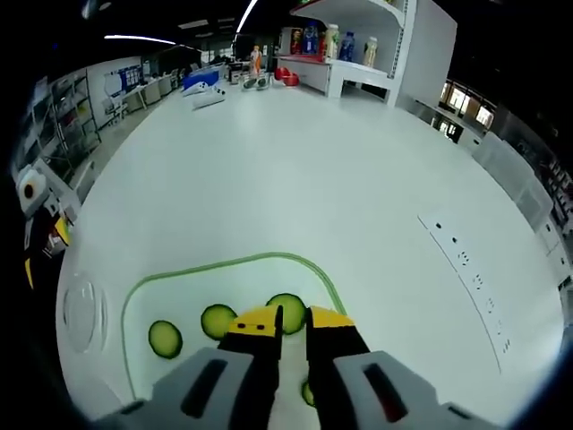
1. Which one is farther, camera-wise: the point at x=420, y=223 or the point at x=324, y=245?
point at x=420, y=223
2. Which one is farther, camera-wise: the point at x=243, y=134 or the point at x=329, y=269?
point at x=243, y=134
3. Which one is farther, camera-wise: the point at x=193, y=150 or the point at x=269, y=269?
point at x=193, y=150
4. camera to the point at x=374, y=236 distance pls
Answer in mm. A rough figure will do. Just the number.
192
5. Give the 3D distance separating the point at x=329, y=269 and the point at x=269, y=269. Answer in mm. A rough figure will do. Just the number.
53
